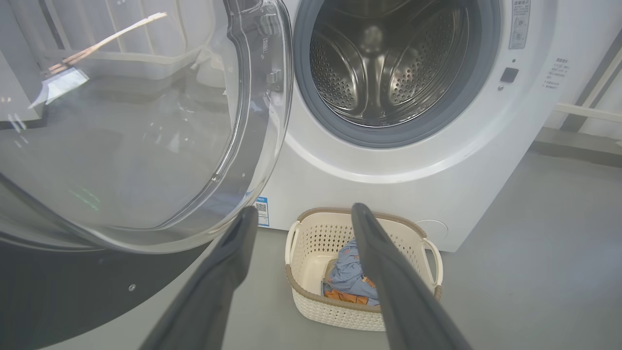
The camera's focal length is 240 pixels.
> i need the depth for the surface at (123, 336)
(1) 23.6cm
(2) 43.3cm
2
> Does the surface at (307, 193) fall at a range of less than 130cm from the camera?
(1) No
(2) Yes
2
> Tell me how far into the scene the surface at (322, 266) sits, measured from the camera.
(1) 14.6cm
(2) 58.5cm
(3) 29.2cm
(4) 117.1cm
2
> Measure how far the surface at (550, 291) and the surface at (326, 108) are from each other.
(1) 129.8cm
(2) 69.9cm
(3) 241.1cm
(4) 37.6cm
2
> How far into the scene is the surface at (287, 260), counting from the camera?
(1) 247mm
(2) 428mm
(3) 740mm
2
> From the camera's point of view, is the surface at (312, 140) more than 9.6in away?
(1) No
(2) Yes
2
